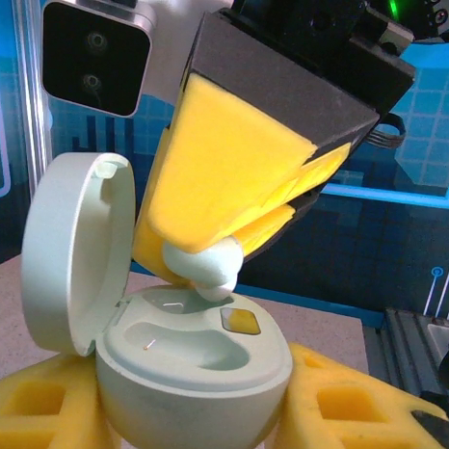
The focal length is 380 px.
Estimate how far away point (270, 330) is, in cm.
8.5
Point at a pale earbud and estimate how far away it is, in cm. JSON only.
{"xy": [214, 267], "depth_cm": 9.2}
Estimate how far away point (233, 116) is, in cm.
8.4
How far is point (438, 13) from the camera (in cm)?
18.1
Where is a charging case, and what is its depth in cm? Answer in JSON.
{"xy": [193, 370], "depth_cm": 6.7}
